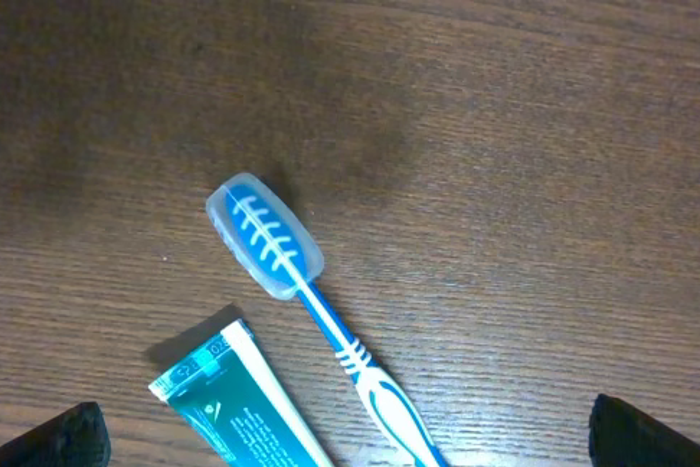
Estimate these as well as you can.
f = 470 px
How would the gripper need to translate, in its own coordinates, for its tips to touch the blue-and-white toothbrush located at 270,242, in inches? Number only. Use signs: + is left and down and forward.

0.7, -0.8, 1.8

Along the line the hand is pointing, how far ahead of the fingertips does the teal toothpaste tube located at 222,389 lie, in inches? Number only.

1.7

Is the gripper pointing at the teal toothpaste tube located at 222,389 tightly enough, meaning within 1 inch? Write 1 for yes and 0 for no.

0

